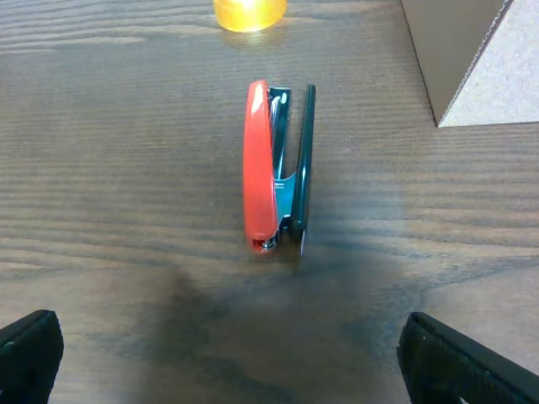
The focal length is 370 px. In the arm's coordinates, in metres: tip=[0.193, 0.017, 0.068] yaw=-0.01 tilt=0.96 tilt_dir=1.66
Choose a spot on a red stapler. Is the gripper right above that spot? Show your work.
Red stapler: pixel (275, 195)
Where the gripper would land: (248, 360)
Offset right in the image ≈ 0.016 m
Offset up in the image ≈ 0.072 m
Image right, in the arm's axes = (cos(yaw), sin(yaw)) = (cos(-0.01), sin(-0.01)) = (1.000, -0.010)
Image up, in the arm's axes = (-sin(yaw), cos(yaw)) = (0.010, 1.000)
Move = offset right × image right + offset up × image up = 0.016 × (1.000, -0.010) + 0.072 × (0.010, 1.000) = (0.017, 0.072) m
Target = tip + move = (0.193, 0.017) + (0.017, 0.072) = (0.210, 0.089) m
Length of the move = √(0.017² + 0.072²) = 0.074 m
Lined up (within 0.02 m)? 0.074 ≥ 0.02, so no
